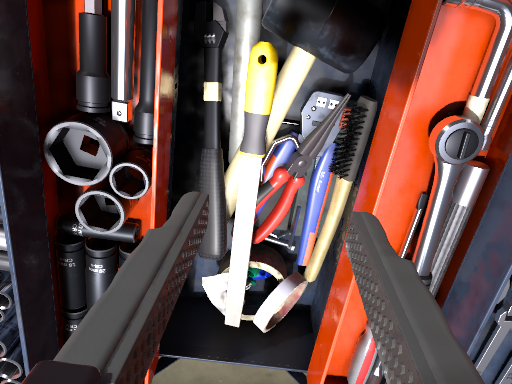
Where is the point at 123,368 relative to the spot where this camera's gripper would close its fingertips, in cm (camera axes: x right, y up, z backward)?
(-3.6, -2.4, 9.1)

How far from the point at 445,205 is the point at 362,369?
19.3cm

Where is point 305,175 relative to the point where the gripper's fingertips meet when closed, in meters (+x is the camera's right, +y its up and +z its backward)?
(0.043, 0.030, -0.239)

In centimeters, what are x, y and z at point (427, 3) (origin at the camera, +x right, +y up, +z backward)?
(10.8, 11.9, -24.0)

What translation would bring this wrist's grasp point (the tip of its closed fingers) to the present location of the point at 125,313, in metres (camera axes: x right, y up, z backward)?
(-0.040, -0.017, 0.078)

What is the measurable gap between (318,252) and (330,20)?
9.50 inches

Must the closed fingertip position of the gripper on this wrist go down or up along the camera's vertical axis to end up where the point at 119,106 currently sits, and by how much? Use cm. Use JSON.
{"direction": "up", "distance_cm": 7.6}

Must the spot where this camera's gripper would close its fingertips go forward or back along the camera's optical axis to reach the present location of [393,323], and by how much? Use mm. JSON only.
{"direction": "back", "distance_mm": 67}

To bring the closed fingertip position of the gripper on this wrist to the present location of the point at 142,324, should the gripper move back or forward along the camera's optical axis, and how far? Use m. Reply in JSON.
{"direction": "back", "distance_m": 0.080}

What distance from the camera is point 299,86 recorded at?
1.154ft

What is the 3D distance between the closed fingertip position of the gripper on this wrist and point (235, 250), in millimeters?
242

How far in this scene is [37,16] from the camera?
26.4cm

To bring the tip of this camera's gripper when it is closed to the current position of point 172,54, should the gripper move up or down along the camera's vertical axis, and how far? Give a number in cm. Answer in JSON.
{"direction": "up", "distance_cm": 11.1}

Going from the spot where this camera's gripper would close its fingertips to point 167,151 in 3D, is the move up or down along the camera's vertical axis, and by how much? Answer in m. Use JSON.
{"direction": "up", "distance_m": 0.044}

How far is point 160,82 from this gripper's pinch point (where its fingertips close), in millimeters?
136

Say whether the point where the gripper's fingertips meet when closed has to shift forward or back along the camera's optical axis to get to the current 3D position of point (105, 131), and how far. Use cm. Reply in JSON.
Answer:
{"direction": "forward", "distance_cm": 10.5}

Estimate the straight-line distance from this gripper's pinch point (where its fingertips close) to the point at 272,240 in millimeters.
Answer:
292

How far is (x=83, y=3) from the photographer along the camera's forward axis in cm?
26.7

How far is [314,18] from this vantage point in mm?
306

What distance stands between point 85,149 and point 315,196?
0.732 feet
